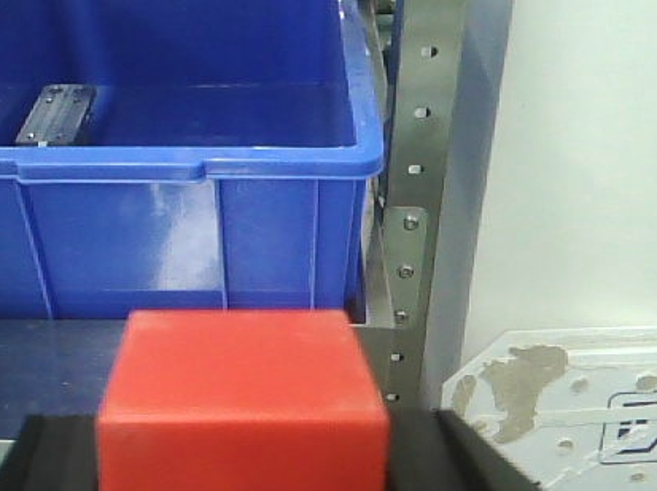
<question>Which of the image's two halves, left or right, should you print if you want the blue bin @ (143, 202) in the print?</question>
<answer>left</answer>
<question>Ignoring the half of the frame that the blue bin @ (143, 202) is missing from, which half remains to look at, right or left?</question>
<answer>left</answer>
